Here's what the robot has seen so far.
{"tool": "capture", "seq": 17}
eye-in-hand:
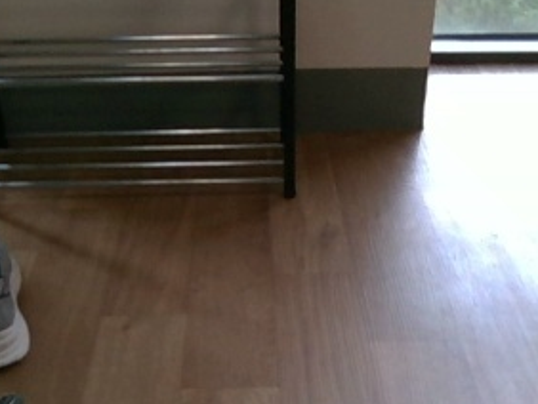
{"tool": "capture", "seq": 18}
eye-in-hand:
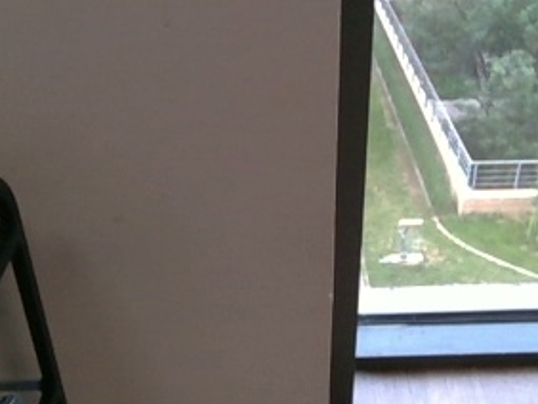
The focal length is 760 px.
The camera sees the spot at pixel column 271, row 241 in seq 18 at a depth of 60.9 cm.
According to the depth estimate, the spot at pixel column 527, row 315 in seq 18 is 119.3 cm from the camera.
